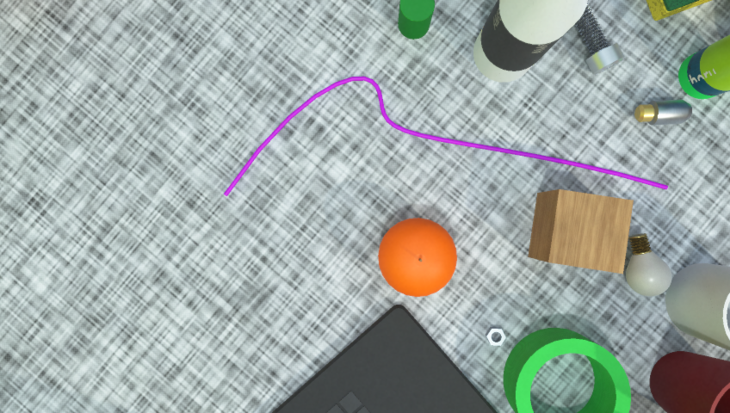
The range from the camera to the plug located at (664,112) is 19.7 inches.
Along the camera's viewing axis, the cylinder located at (415,17) is 19.0 inches out.
From the lens, the bulb located at (646,268) is about 19.2 inches away.
The camera sees the point at (412,132) at a depth of 20.7 inches.
The depth of the point at (402,366) is 20.2 inches.
Along the camera's viewing axis, the point at (665,4) is 19.7 inches out.
